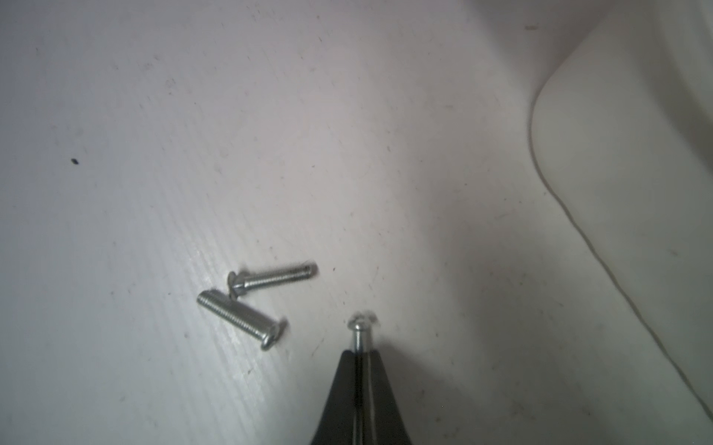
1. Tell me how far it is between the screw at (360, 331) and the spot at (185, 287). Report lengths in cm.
It comes to 7.1 centimeters.
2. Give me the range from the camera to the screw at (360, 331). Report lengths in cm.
Depth: 9.9 centimeters.
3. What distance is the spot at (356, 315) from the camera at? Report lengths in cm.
Maybe 10.0 centimeters.
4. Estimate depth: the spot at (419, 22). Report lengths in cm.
Approximately 12.8 centimeters.
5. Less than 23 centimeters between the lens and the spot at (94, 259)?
Yes
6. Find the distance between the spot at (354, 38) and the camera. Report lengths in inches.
4.9 inches from the camera.
